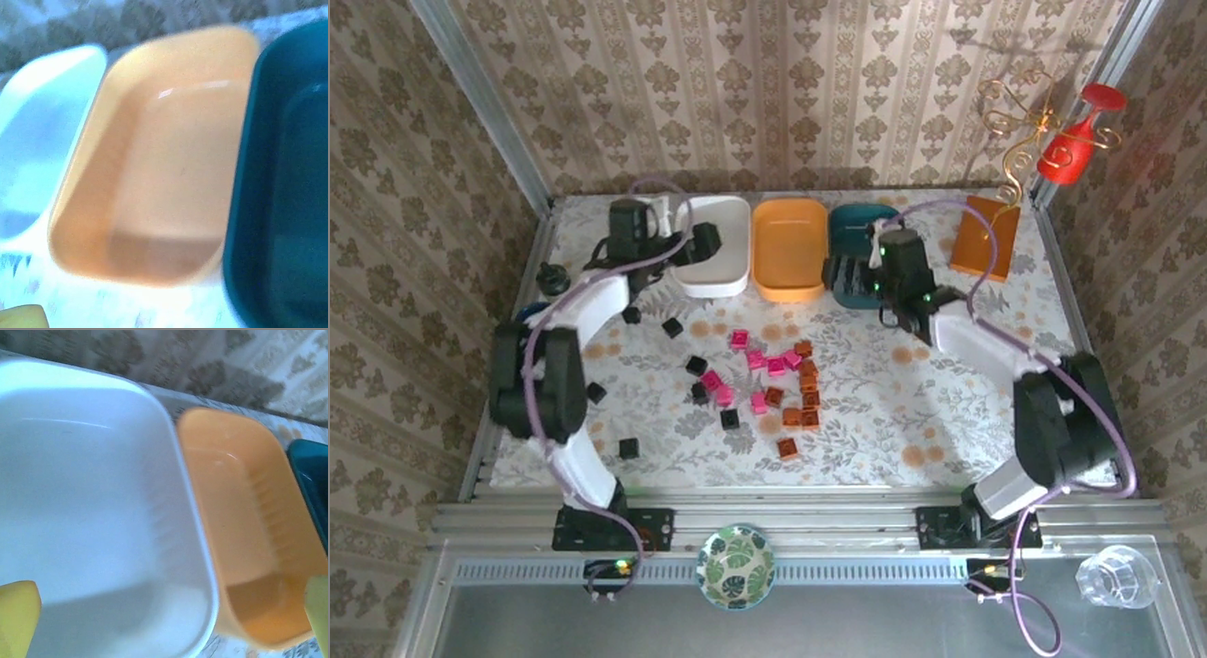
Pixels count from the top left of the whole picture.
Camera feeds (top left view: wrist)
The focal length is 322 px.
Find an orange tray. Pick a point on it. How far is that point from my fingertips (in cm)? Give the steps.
Where the fingertips would meet: pixel (201, 319), depth ~ 9.3 cm
Orange tray: pixel (162, 156), depth ~ 33.6 cm
Forward = object depth - fingertip depth = 33.6 - 9.3 = 24.3 cm
Right of the fingertips ~ -3.8 cm
Down from the fingertips ~ -7.8 cm
Straight-line distance = sqrt(forward**2 + right**2 + down**2) = sqrt(24.3**2 + (-3.8)**2 + (-7.8)**2) = 25.8 cm
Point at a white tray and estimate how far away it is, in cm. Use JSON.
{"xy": [22, 164], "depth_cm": 41.6}
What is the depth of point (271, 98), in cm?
27.0
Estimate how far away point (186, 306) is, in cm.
26.1
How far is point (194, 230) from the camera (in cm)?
28.4
